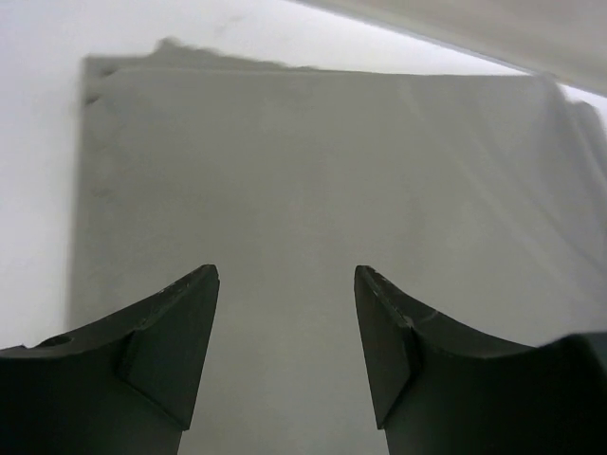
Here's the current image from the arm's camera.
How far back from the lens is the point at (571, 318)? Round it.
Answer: about 31 cm
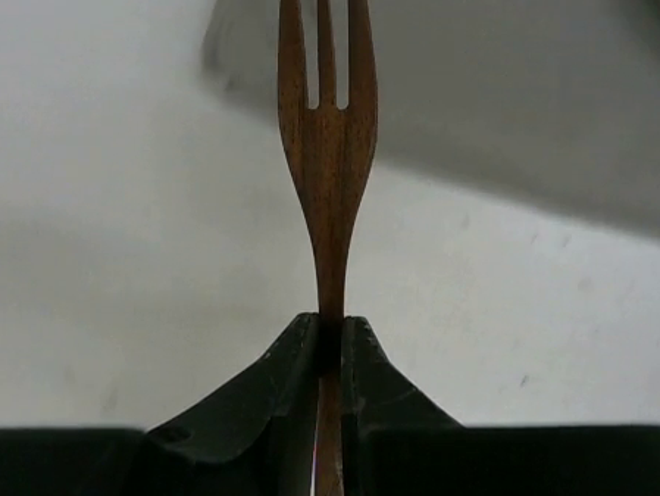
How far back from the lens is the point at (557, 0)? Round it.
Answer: about 22 cm
